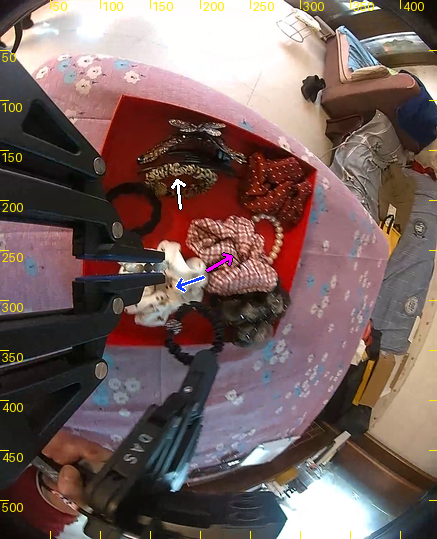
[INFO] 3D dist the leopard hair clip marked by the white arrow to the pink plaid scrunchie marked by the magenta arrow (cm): 9
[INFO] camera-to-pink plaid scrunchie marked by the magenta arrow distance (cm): 20
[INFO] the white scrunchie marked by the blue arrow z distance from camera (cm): 18
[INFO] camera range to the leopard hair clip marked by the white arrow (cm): 19
